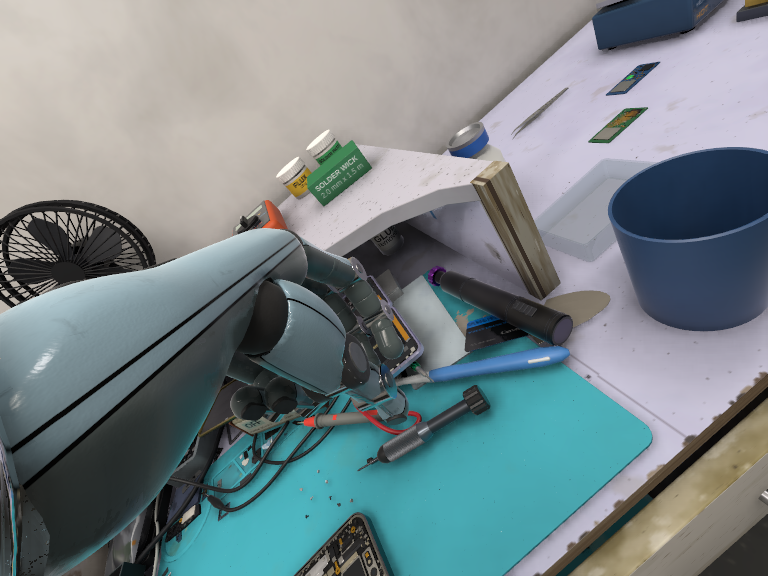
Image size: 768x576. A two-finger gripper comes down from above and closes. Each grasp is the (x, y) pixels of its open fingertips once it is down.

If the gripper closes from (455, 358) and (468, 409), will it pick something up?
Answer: No

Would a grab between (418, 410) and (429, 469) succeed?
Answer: Yes

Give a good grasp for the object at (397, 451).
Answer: [[417, 418], [430, 458]]

